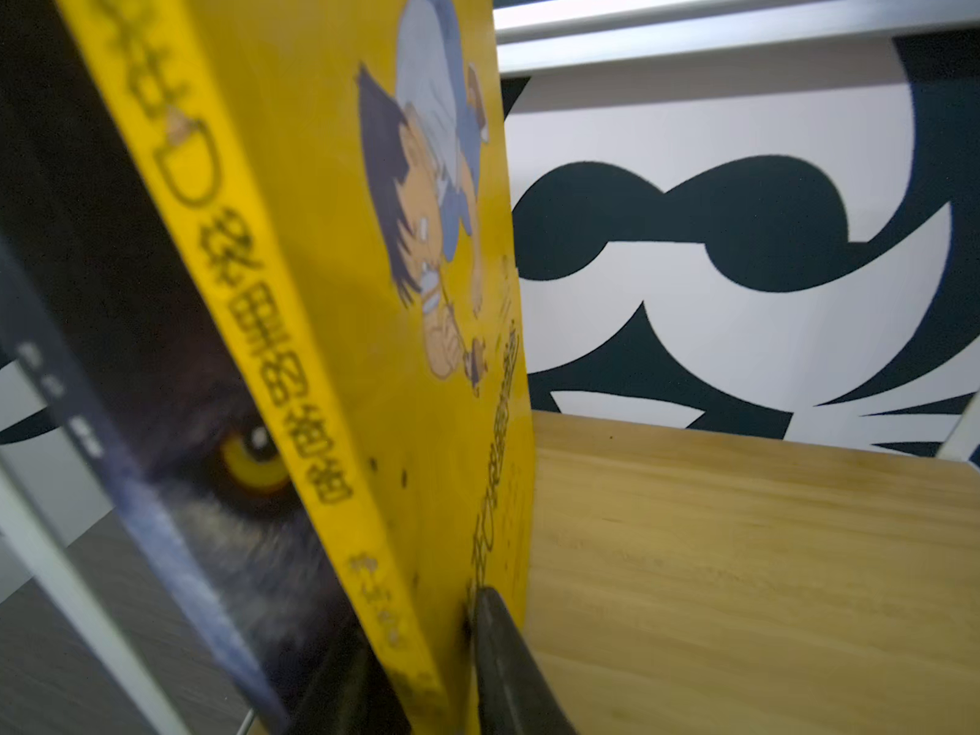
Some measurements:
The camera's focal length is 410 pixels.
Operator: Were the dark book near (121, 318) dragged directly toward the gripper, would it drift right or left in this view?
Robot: right
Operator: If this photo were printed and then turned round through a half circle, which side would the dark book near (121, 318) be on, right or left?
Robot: right
